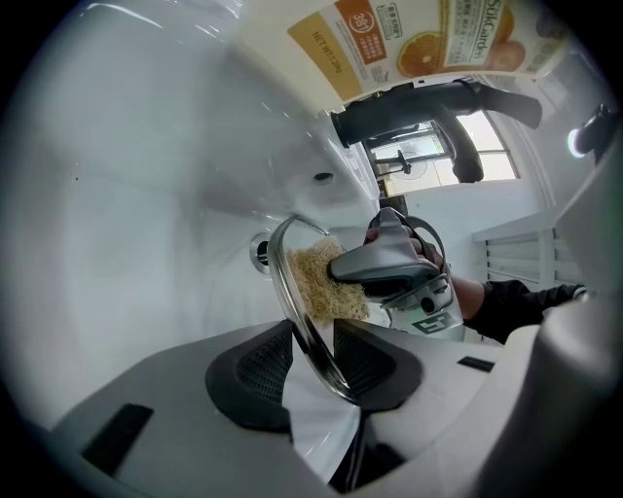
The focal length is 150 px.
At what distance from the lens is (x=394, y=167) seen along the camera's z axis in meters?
2.833

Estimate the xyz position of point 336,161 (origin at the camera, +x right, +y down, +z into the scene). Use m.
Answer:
(0.028, -0.102, 0.158)

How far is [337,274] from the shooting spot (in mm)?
121

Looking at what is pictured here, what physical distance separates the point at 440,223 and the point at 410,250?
146.88 inches

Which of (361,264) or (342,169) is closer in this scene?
(361,264)

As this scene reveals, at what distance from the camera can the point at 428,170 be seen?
2819 mm

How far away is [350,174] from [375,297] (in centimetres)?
16.2

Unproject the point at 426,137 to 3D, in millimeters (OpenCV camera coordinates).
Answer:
(3100, -3013, 2816)

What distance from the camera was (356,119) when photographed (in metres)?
0.130

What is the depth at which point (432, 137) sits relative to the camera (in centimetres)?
273.5

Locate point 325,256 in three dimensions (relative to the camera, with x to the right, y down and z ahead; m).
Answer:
(0.012, 0.007, 0.133)

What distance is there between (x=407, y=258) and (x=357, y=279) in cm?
4.7

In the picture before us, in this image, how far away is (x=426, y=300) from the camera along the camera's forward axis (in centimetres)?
13.5

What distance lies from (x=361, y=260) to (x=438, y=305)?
0.350 feet

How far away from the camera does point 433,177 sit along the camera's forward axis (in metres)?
2.766

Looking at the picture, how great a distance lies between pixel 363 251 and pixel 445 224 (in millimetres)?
3788

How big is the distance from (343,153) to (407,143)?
15.701 feet

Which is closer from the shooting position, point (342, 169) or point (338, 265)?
point (338, 265)

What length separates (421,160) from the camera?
2.948 m

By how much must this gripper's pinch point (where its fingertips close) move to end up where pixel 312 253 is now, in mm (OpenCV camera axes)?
(-8, -49, 24)

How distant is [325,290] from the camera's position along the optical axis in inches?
4.70

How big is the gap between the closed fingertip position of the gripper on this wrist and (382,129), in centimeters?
20.2
